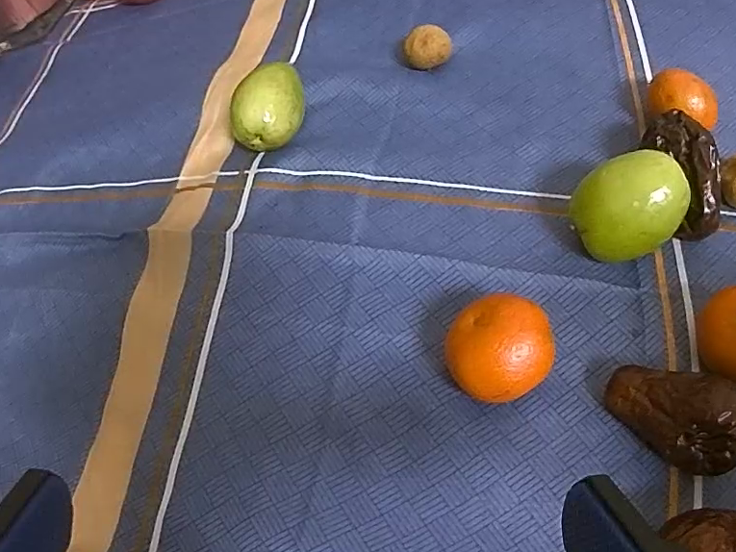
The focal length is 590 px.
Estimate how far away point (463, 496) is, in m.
0.19
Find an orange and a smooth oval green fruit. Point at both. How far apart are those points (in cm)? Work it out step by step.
Orange: at (502, 338), depth ≈ 18.6 cm
Smooth oval green fruit: at (630, 203), depth ≈ 19.1 cm
Difference across the image ≈ 7.2 cm
Depth difference = 19.1 - 18.6 = 0.5 cm
Distance = √(difference across the image² + depth difference²) = √(7.2² + 0.5²) = 7.2 cm
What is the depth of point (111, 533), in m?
0.22
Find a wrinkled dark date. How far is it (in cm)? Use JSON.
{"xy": [673, 134], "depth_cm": 20.2}
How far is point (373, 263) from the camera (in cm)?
24.8
